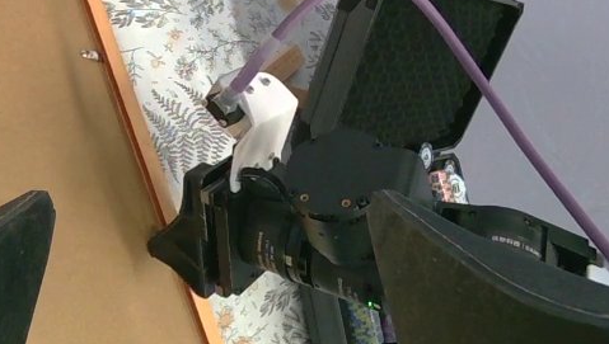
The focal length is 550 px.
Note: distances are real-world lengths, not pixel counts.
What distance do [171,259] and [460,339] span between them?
355 mm

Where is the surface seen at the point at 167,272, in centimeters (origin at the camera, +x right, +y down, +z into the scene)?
(-11.8, 8.5, 46.1)

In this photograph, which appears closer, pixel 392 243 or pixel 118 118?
pixel 392 243

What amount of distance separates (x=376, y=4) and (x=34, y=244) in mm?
416

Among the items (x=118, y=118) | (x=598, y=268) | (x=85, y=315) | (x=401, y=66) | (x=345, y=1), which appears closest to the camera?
(x=598, y=268)

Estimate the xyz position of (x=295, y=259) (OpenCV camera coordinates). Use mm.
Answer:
(-7, 55, 355)

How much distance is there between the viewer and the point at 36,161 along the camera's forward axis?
0.382 meters

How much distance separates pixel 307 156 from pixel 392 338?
1.141 feet

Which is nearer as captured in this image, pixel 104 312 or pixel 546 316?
pixel 546 316

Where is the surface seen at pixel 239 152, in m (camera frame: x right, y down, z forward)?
(-0.043, -0.013, 0.355)

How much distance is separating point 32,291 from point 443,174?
0.664 meters

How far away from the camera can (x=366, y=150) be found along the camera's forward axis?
0.294 metres

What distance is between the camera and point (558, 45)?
2.599ft

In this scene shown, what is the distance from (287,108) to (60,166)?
183 mm

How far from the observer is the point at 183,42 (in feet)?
1.713

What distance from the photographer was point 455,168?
31.37 inches

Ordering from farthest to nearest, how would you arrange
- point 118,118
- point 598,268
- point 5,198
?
point 118,118 → point 5,198 → point 598,268

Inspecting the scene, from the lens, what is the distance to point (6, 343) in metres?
0.110

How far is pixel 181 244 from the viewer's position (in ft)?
1.355

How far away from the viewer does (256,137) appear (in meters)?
0.351

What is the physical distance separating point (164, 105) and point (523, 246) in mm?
318

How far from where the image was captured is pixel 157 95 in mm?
489

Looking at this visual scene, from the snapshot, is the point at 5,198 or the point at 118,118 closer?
the point at 5,198
